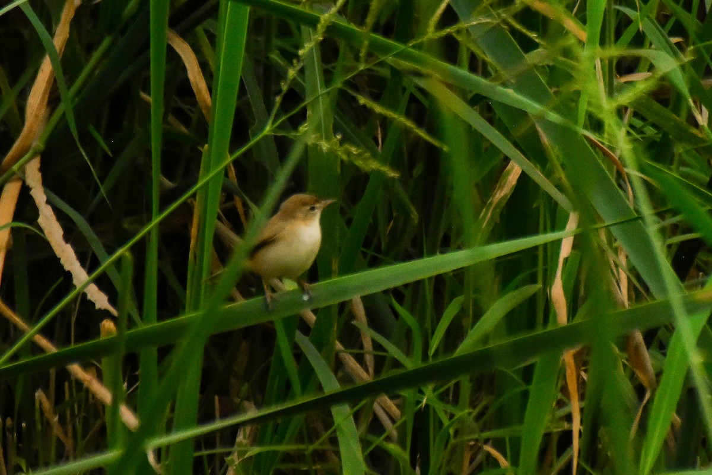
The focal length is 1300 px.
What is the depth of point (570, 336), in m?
0.541
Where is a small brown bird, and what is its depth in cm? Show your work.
Location: (289, 242)
Endpoints: (267, 306), (313, 196)
Span in the image = sqrt((313 - 267)^2 + (306 - 196)^2) = 119 px
Physical span ≈ 8.0 cm
Depth = focal length * physical span / span in the image = 1300 * 8.0 / 119 = 87.4 cm
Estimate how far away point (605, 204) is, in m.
0.611
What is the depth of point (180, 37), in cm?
79.9
